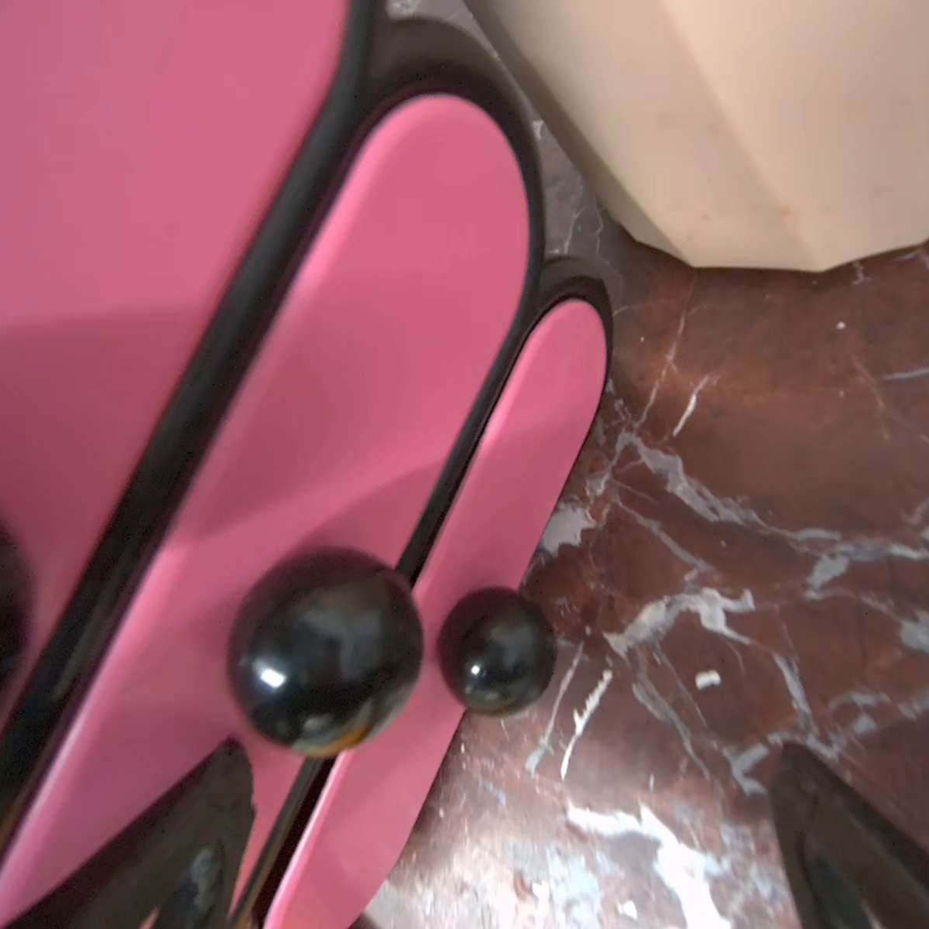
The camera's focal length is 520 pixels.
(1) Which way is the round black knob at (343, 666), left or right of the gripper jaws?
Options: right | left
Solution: left
